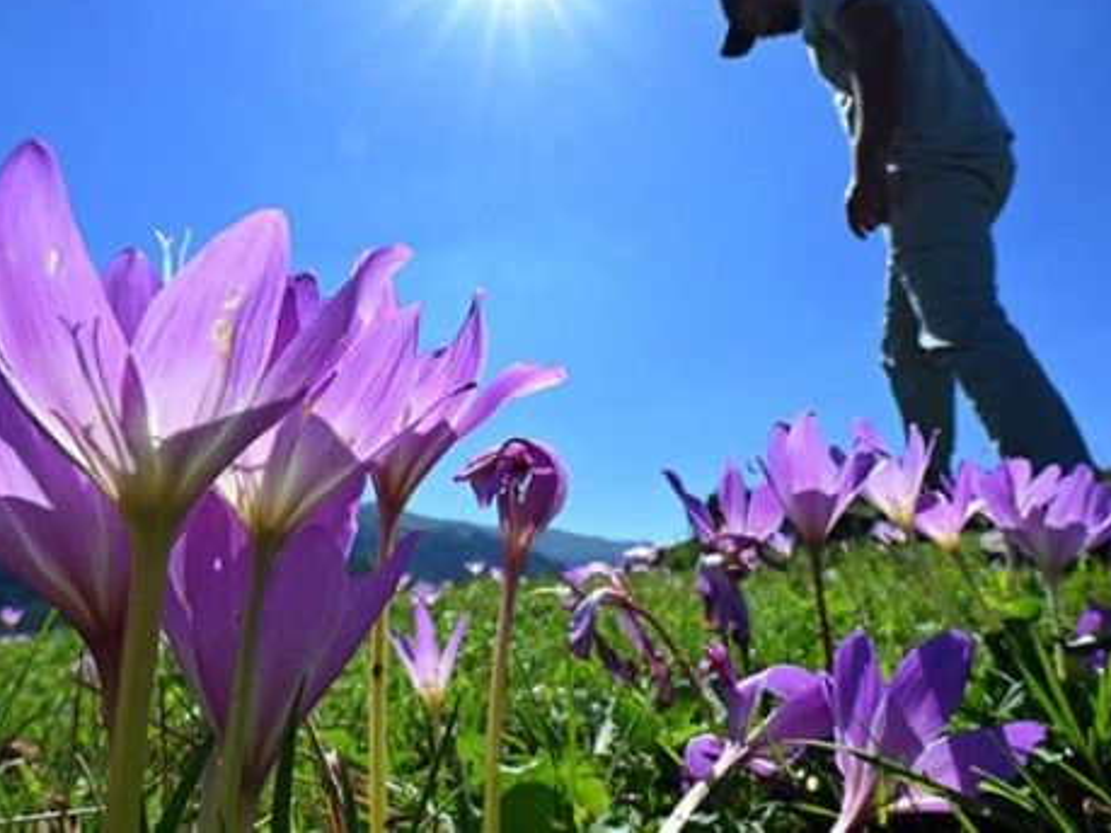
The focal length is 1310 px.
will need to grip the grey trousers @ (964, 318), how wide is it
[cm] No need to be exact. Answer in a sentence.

The grey trousers @ (964, 318) measures 33 cm across.

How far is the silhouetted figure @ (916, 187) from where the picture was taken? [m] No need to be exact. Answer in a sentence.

From the lens, the silhouetted figure @ (916, 187) is about 3.64 m away.

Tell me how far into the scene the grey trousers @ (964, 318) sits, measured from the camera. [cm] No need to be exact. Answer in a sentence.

In this image, the depth of the grey trousers @ (964, 318) is roughly 334 cm.

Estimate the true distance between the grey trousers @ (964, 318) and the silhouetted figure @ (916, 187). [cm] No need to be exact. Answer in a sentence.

The vector from the grey trousers @ (964, 318) to the silhouetted figure @ (916, 187) has a length of 48 cm.

